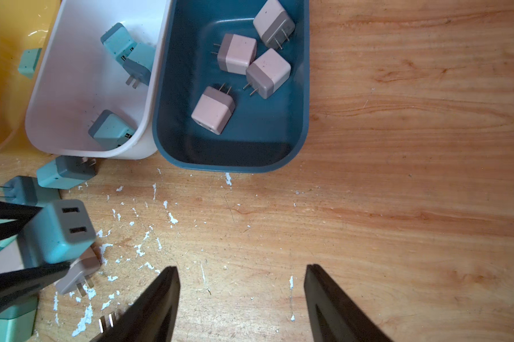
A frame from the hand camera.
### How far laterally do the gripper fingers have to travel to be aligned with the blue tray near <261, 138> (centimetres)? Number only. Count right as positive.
2.4

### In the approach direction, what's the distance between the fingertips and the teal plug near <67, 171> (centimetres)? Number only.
15.0

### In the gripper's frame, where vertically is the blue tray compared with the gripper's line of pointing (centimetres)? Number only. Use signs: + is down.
-0.5

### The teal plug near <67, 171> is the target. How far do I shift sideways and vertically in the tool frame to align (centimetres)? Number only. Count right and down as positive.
(-22.2, 2.6)

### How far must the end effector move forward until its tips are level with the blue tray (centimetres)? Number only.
18.3

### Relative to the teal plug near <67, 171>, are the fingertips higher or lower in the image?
lower

